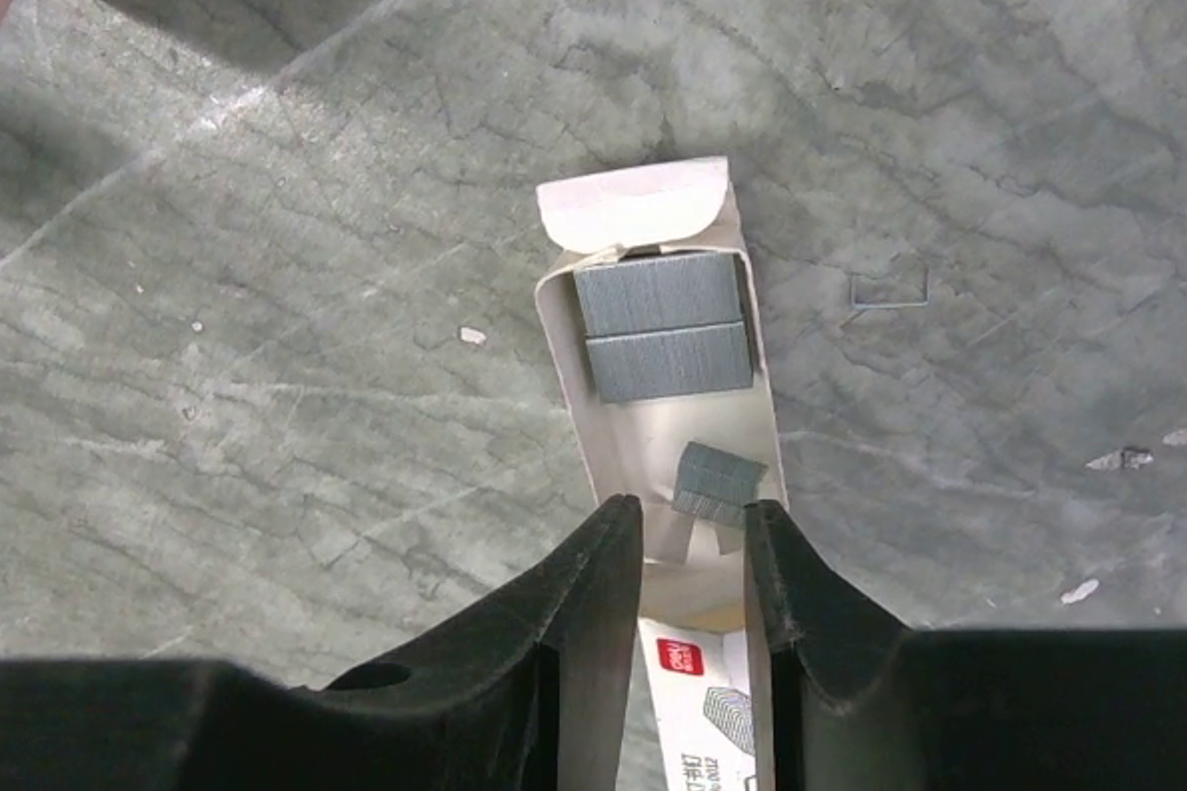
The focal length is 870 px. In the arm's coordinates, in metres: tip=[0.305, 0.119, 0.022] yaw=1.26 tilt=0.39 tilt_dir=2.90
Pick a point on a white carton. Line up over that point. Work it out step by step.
White carton: at (658, 208)
Going straight down, the gripper lands at: (696, 475)
Gap right in the picture ≈ -0.004 m
Gap up in the picture ≈ 0.051 m
Picture right, in the arm's axes = (cos(yaw), sin(yaw)) = (cos(1.26), sin(1.26)) = (0.306, 0.952)
Picture up, in the arm's axes = (-sin(yaw), cos(yaw)) = (-0.952, 0.306)
Move = gap right × picture right + gap up × picture up = -0.004 × (0.306, 0.952) + 0.051 × (-0.952, 0.306) = (-0.050, 0.012) m
Goal = tip + move = (0.305, 0.119) + (-0.050, 0.012) = (0.255, 0.131) m
Length of the move = √((-0.050)² + 0.012²) = 0.051 m
Lined up to begin with (within 0.02 m)? 0.051 ≥ 0.02, so no
